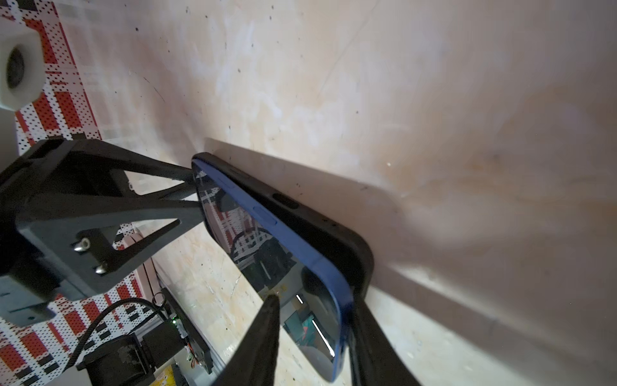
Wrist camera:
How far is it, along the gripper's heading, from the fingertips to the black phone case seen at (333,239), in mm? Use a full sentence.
Looking down the gripper's axis, the fingertips are behind the black phone case seen at (333,239) by 14 millimeters.
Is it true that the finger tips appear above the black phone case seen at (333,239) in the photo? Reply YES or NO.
NO.
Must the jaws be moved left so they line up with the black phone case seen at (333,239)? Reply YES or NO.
NO
